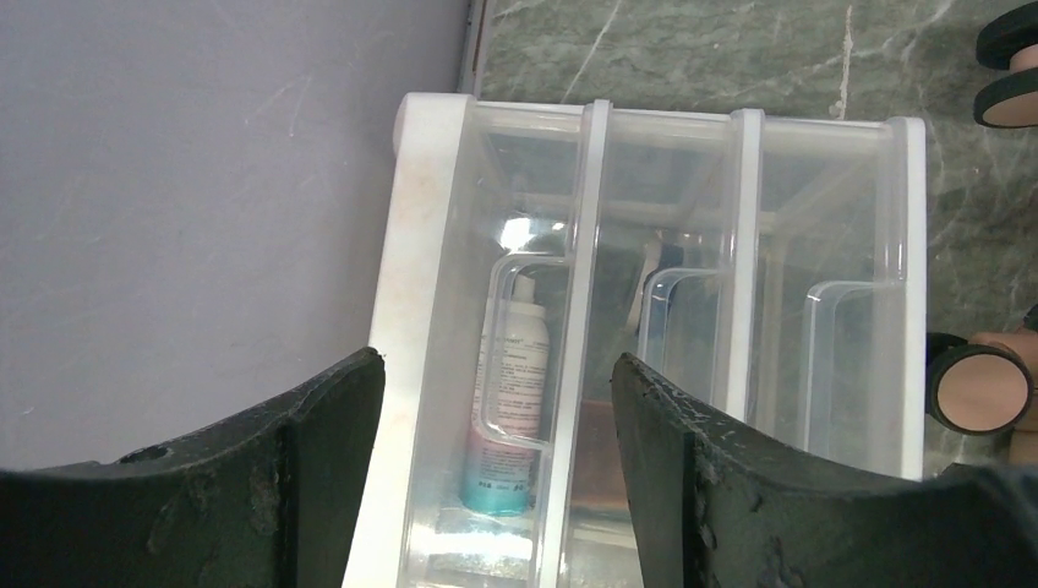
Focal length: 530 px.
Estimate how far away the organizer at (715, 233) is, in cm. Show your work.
Physical size ~ 22.3 cm
Edges: (372, 339), (923, 360)
Size in the image = sqrt((923 - 372)**2 + (360 - 339)**2) = 551 px
Depth = focal length * physical size / size in the image = 530 * 22.3 / 551 = 21.5 cm
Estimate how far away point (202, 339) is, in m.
0.20
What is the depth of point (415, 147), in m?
0.24
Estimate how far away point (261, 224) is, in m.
0.22
